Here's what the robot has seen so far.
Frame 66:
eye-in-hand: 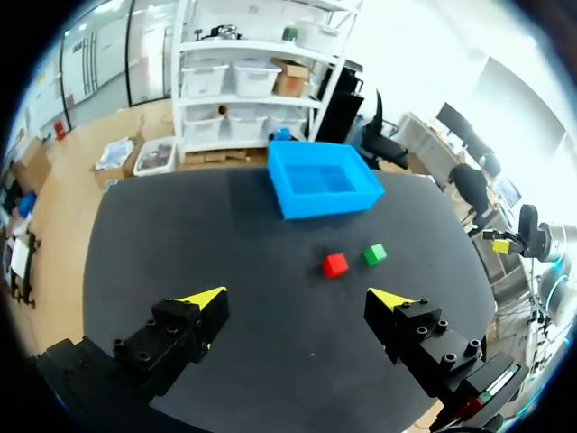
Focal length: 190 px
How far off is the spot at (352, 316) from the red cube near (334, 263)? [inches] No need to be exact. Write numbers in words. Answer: four inches
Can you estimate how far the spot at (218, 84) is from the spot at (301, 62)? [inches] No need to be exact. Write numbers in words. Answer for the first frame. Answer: thirty-three inches
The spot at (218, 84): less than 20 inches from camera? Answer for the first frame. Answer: nope
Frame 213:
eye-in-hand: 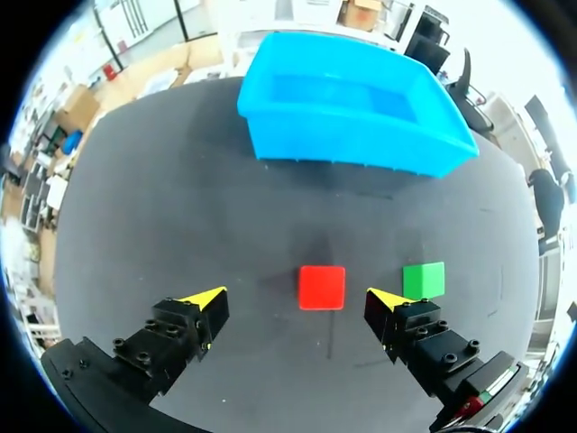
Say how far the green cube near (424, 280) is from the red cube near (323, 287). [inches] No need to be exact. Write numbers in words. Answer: three inches
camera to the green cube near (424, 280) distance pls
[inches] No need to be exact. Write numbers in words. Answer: five inches
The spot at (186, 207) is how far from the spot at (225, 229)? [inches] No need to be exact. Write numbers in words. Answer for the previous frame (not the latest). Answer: four inches
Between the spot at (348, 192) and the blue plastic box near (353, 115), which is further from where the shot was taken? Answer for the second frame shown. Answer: the spot at (348, 192)
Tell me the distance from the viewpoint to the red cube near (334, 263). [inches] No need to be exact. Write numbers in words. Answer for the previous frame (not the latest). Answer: twelve inches
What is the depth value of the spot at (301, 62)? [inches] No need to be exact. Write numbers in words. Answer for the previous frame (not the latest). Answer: fifty inches
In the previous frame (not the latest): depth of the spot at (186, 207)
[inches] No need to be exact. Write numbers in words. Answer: thirteen inches
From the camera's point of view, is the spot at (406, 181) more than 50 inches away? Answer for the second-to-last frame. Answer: nope
